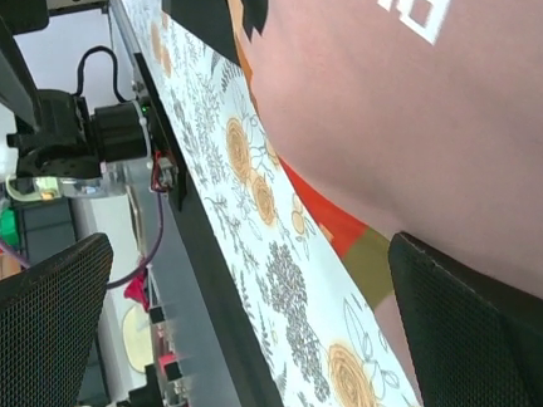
Q1. Is the spot at x=35, y=39 more in the foreground than the spot at x=107, y=332? Yes or no?
A1. yes

Q2. At what distance from the camera does the spot at x=34, y=150 appear?
A2. Roughly 44.7 centimeters from the viewpoint.

Q3. What's the as-the-crow-flies distance from the spot at x=68, y=72 to the spot at x=322, y=130?
A3. It comes to 76.9 centimeters.

Q4. Say whether the spot at x=322, y=130 sits closer to the lens than the spot at x=68, y=72 does. Yes or no?
A4. yes

Q5. For this image, is the camera closer to the spot at x=519, y=69 or not, when compared with the spot at x=377, y=152? Yes or no?
A5. yes

Q6. How far is the spot at x=34, y=150 away from the spot at x=107, y=332?
A6. I get 227.5 centimeters.

Q7. Now find how far the spot at x=35, y=39 is from the spot at x=519, y=69.
A7. Looks like 80.3 centimeters.

